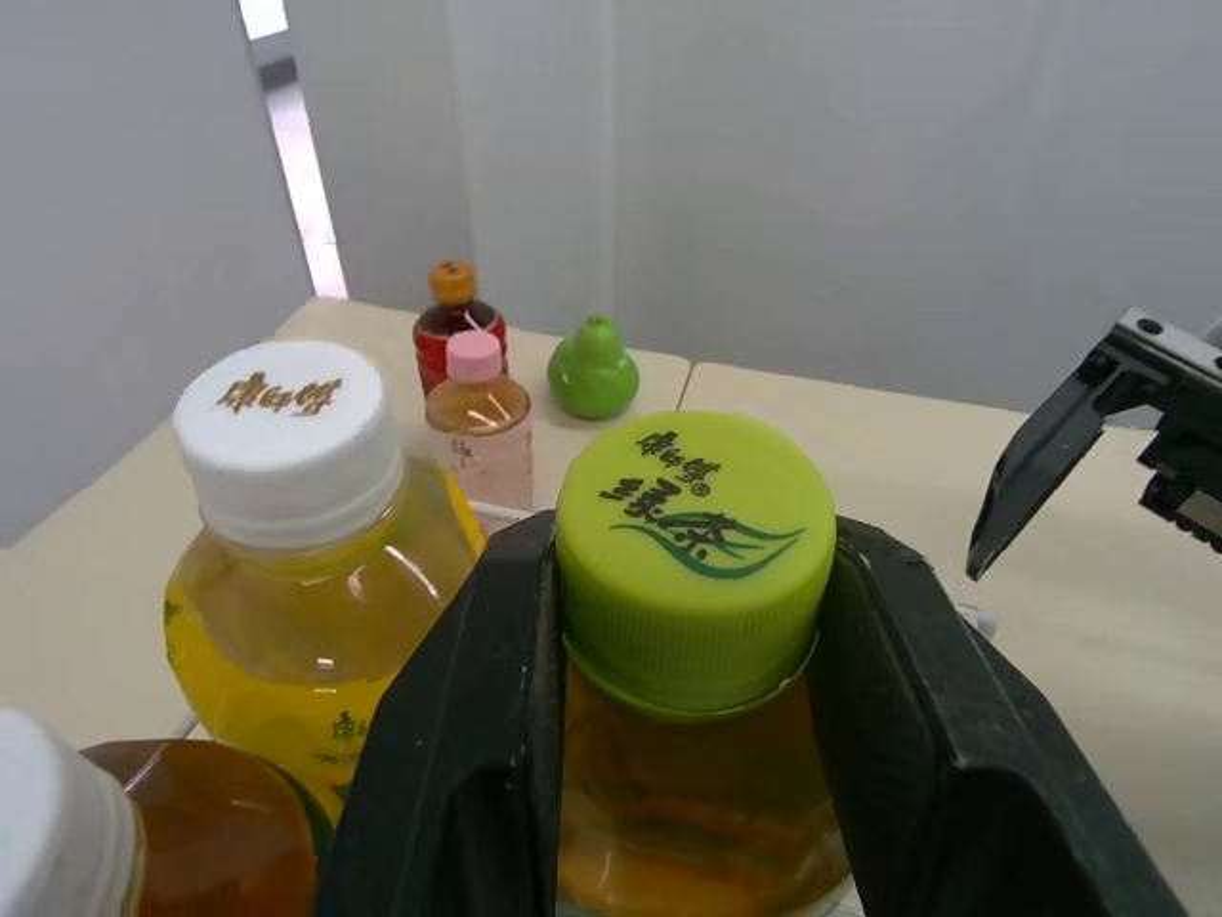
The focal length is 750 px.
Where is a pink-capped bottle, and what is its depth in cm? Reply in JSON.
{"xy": [478, 411], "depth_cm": 41.9}
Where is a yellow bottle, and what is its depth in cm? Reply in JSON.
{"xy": [337, 543], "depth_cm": 11.7}
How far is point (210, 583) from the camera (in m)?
0.127
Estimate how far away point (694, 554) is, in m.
0.076
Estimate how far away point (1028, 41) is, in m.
0.836
